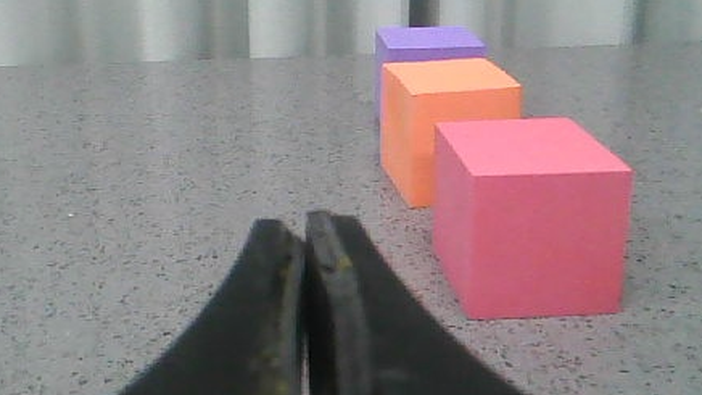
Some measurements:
Q1. A gripper sweeps horizontally across the image from the right edge to the left edge. Which does it pass first, the purple block at (400, 44) or the pinkish-red block at (532, 207)?
A1. The pinkish-red block

Q2. Shifting the purple block at (400, 44) which way, left or right in the camera view, would widen the horizontal gap between it and the pinkish-red block at (532, 207)?
A2. Left

